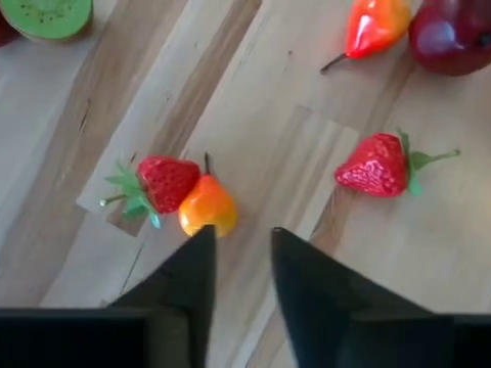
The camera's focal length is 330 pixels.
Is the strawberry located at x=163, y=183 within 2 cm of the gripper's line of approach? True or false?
false
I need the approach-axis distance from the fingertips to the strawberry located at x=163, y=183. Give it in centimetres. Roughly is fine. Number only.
6
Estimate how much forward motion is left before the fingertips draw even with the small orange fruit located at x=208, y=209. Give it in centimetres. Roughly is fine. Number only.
5
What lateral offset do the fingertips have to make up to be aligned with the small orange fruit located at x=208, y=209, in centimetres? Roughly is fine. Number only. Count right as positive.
-1
